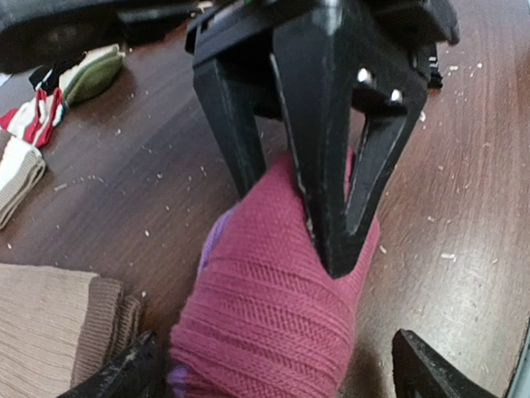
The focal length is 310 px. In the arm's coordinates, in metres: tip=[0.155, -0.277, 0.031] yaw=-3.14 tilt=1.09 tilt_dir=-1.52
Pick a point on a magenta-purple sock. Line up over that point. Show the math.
Magenta-purple sock: at (177, 376)
Going straight down, the gripper lands at: (277, 350)
Error right in the picture: about -0.028 m
Error up in the picture: about -0.012 m
Picture right, in the arm's axes = (cos(yaw), sin(yaw)) = (cos(-3.14), sin(-3.14)) = (-1.000, -0.002)
Picture up, in the arm's axes = (-sin(yaw), cos(yaw)) = (0.002, -1.000)
Move = error right * picture right + error up * picture up = -0.028 * (-1.000, -0.002) + (-0.012) * (0.002, -1.000) = (0.028, 0.012) m
Target = tip + move = (0.155, -0.277) + (0.028, 0.012) = (0.183, -0.265) m
Length of the move = sqrt(0.028^2 + 0.012^2) = 0.030 m
Lined up to begin with (within 0.02 m)? 0.030 >= 0.02, so no
